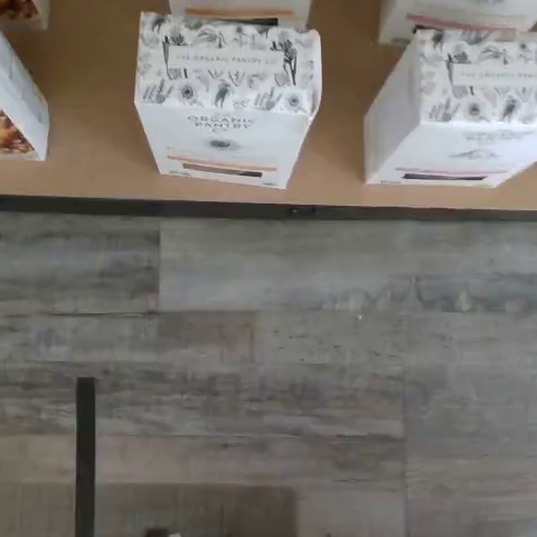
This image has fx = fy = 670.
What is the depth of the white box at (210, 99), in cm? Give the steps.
True size ≈ 12.1 cm
Opposite edges: (135, 91), (315, 112)
Apparent size = √((315 − 135)² + (112 − 91)²) = 181 px
Depth = focal length × true size / apparent size = 670 × 12.1 / 181 = 44.8 cm
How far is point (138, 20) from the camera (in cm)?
65.0
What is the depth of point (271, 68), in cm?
44.7
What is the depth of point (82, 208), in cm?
69.8
